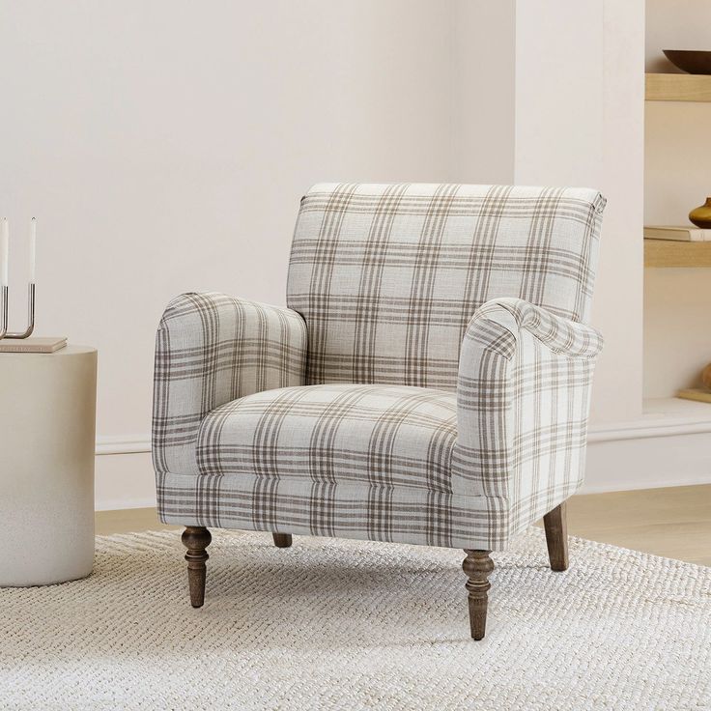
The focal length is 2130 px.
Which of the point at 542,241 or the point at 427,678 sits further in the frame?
the point at 542,241

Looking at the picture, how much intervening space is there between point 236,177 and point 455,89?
0.87 metres

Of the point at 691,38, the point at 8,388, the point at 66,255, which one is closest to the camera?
the point at 8,388

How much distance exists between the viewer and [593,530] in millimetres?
5430

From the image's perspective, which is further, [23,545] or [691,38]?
[691,38]

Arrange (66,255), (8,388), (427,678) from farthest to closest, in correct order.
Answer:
(66,255) > (8,388) > (427,678)

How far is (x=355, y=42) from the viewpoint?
629 cm

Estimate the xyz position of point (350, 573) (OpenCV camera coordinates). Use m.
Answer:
(-0.01, 0.46, 4.48)

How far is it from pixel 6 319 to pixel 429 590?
1.02 m

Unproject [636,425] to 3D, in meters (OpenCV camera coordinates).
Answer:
(0.85, 0.21, 6.47)

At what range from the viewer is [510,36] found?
611cm

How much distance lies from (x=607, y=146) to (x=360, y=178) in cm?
74

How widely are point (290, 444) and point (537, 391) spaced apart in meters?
0.46

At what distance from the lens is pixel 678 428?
259 inches

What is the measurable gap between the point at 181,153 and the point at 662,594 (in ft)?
7.52

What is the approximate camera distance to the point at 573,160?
624cm

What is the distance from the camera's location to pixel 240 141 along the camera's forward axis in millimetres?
6056

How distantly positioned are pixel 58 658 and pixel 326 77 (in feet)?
9.99

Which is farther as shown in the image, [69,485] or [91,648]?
[69,485]

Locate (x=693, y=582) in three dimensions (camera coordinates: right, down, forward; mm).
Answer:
(699, 469, 4402)

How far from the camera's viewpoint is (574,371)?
4.14m

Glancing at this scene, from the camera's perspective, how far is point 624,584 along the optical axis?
435 cm

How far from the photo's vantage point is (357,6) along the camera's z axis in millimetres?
6275
